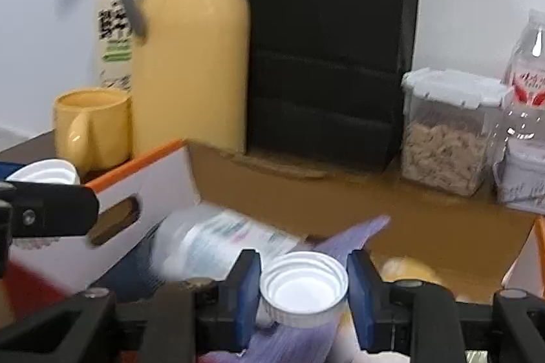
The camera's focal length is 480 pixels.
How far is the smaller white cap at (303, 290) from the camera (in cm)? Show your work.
Real size ≈ 2.2 cm
Opposite edges: (303, 250), (303, 327)
Apparent size = 327 − 250 = 77 px
Depth = focal length × real size ÷ apparent size = 480 × 2.2 ÷ 77 = 13.7 cm
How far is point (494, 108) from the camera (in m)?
0.493
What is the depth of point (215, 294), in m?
0.104
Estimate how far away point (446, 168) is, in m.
0.537
